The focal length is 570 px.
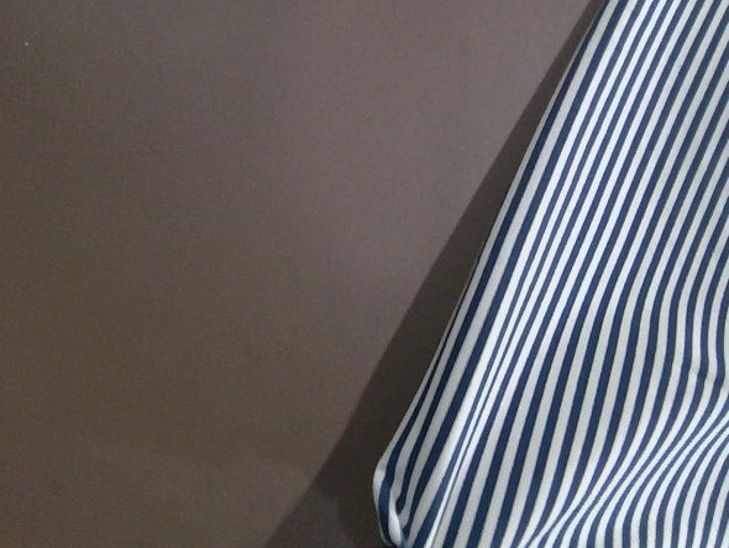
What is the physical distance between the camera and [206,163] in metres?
0.195

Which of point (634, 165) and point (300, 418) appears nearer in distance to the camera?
point (300, 418)

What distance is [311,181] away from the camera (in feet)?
0.652

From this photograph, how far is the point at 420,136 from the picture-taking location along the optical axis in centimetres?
20.5

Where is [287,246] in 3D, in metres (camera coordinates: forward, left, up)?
(0.196, 0.026, 0.009)

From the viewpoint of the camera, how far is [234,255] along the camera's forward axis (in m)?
0.193

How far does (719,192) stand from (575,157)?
0.058 meters

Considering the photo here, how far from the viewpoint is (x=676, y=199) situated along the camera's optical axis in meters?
0.213

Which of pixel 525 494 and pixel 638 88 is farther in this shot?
pixel 638 88

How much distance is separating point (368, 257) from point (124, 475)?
106 millimetres

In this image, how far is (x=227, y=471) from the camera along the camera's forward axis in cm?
18.7

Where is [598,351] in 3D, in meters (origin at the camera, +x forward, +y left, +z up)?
(0.199, -0.081, -0.027)

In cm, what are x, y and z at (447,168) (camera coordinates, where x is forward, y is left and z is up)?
(20.5, -3.0, 3.7)

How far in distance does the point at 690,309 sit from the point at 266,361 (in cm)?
15.1

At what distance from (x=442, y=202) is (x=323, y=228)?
0.044m

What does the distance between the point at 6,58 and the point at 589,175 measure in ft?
0.670

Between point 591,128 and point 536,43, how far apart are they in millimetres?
38

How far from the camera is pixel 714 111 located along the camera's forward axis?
8.60 inches

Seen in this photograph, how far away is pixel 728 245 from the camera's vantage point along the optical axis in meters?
0.211

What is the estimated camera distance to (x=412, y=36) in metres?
0.208

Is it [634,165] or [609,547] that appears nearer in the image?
[609,547]
